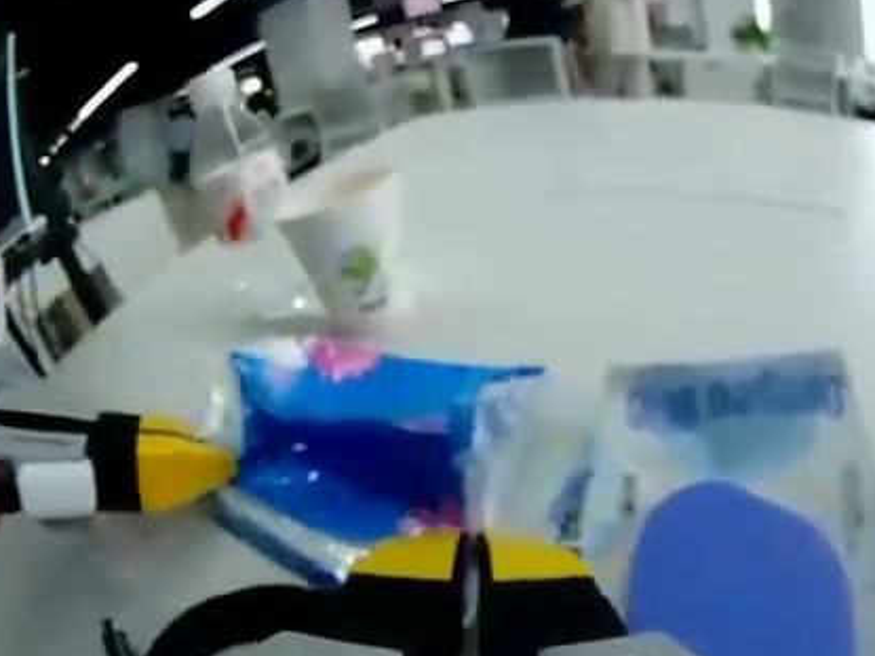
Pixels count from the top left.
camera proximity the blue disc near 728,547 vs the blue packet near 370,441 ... blue disc
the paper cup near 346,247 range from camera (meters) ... 0.225
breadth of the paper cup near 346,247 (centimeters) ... 5.7
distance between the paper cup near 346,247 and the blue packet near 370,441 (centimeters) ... 11.4
